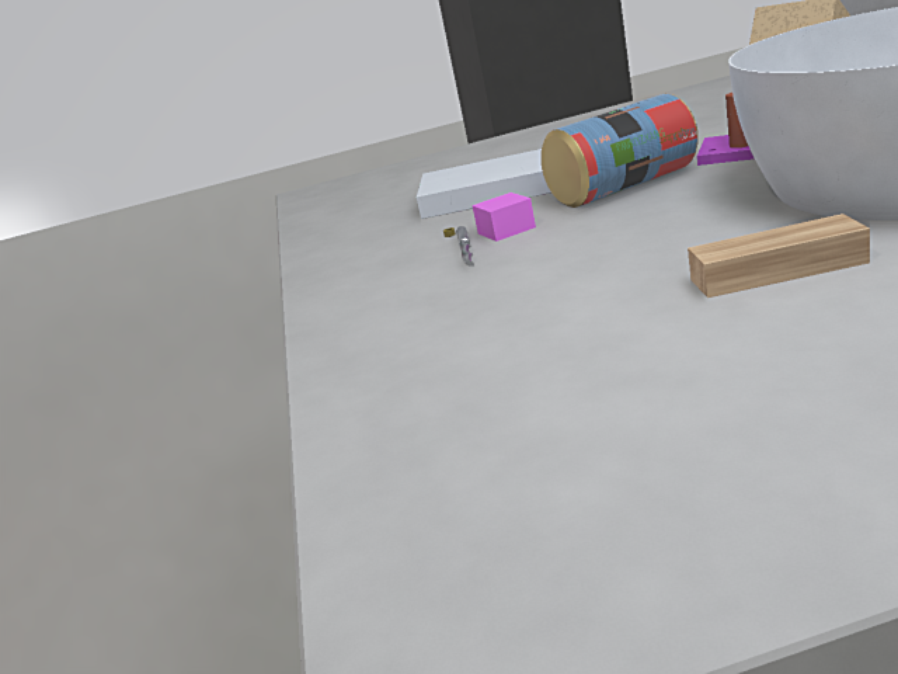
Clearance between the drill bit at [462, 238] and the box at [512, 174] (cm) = 7.6 cm
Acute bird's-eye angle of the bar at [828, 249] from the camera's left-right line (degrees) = 2 degrees
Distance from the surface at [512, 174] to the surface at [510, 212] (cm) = 10.8 cm
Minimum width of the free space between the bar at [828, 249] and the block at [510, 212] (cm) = 18.7 cm
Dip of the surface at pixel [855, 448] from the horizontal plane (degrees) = 0 degrees
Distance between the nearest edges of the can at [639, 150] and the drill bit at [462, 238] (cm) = 8.4 cm
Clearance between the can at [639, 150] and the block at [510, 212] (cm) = 4.0 cm
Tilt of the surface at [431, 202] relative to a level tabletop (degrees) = 90 degrees
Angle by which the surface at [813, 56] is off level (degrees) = 84 degrees
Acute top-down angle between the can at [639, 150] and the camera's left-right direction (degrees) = 27 degrees
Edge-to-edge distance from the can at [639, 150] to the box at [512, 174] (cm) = 1.4 cm
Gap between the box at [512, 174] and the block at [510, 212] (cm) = 6.3 cm
